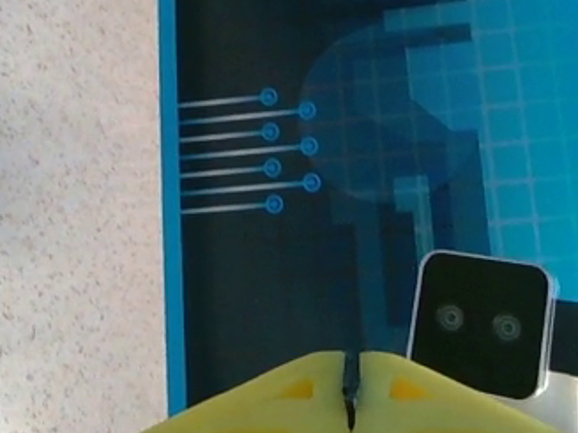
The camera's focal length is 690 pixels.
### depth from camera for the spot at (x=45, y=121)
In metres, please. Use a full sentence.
The depth of the spot at (x=45, y=121) is 0.463m.

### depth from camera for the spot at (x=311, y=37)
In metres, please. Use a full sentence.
The depth of the spot at (x=311, y=37) is 0.698m.

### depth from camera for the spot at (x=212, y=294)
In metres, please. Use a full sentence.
The depth of the spot at (x=212, y=294) is 0.703m.

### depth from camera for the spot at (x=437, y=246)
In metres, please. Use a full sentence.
The depth of the spot at (x=437, y=246) is 0.653m.

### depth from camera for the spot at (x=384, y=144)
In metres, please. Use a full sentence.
The depth of the spot at (x=384, y=144) is 0.672m.

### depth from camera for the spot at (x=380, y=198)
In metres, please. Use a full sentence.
The depth of the spot at (x=380, y=198) is 0.669m.

